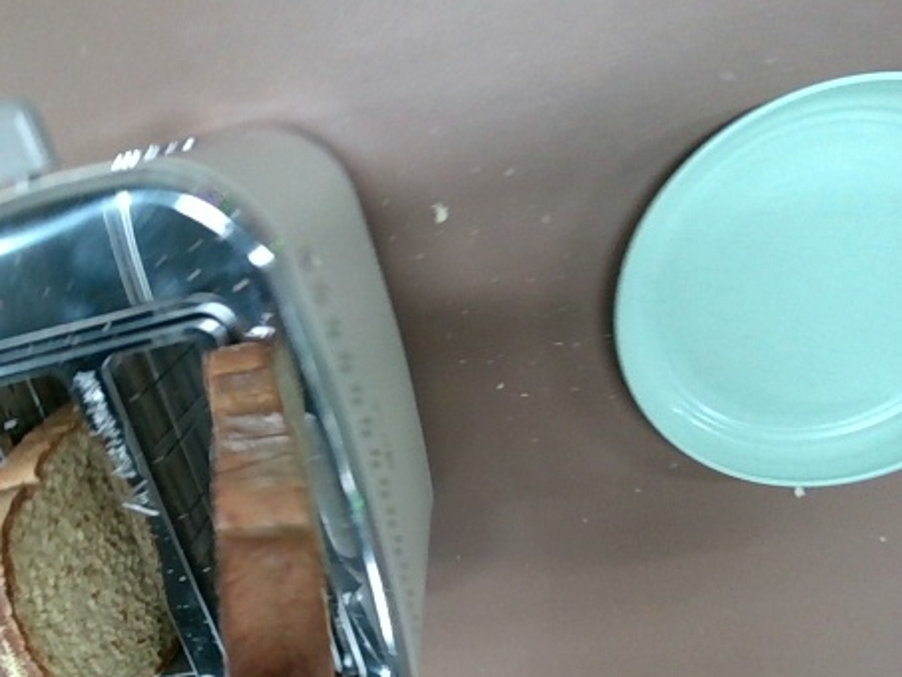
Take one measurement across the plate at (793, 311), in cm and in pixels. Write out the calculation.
Physical span ≈ 19.6 cm
Edge pixels: (793, 94), (793, 484)
Apparent span = 484 - 94 = 390 px
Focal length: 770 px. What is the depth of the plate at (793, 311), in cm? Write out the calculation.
Depth = focal length × physical span / apparent span = 770 × 19.6 / 390 = 38.7 cm
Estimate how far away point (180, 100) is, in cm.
38.9
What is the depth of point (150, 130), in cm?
39.7
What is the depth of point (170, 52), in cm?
38.0
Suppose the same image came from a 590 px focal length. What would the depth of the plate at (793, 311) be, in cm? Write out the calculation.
Depth = focal length × physical span / apparent span = 590 × 19.6 / 390 = 29.7 cm
